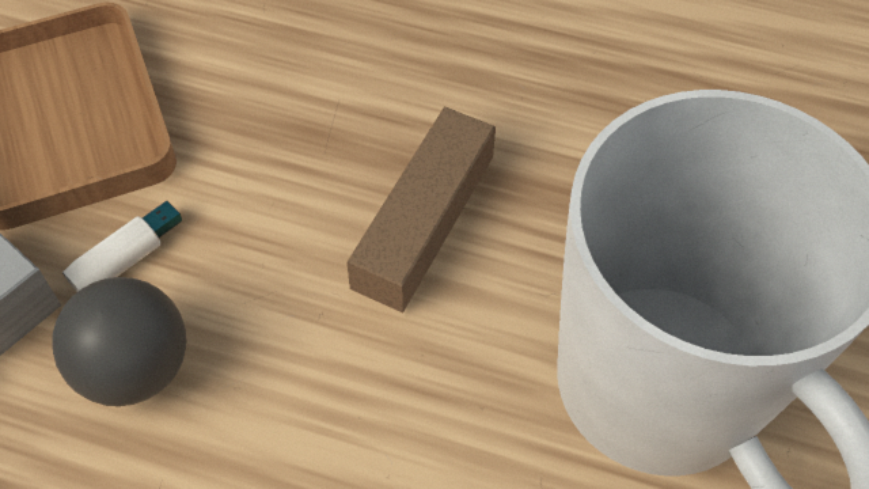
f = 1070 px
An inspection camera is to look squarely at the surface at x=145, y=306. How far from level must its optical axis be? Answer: 54 deg.
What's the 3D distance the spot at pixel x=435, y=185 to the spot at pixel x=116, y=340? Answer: 125 mm.
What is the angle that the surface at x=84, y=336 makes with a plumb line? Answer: 65 deg.
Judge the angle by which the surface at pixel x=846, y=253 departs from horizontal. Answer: 86 deg.
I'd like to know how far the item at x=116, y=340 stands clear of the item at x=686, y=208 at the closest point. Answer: 124 mm.
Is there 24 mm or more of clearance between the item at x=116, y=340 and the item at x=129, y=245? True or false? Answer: False.
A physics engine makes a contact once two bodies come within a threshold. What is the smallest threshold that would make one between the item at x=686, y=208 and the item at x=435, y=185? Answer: 54 mm.
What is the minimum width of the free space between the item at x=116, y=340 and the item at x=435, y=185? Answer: 59 mm.
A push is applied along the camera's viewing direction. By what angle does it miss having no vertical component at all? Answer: 59 deg.
